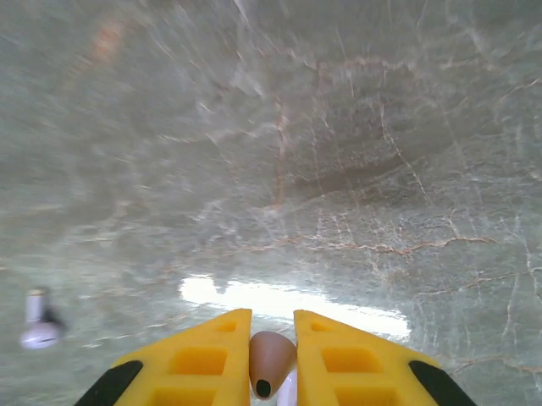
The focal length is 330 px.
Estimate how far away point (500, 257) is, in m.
0.121
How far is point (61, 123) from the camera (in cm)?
15.7
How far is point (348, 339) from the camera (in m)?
0.072
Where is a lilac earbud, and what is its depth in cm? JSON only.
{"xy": [42, 334], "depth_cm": 18.2}
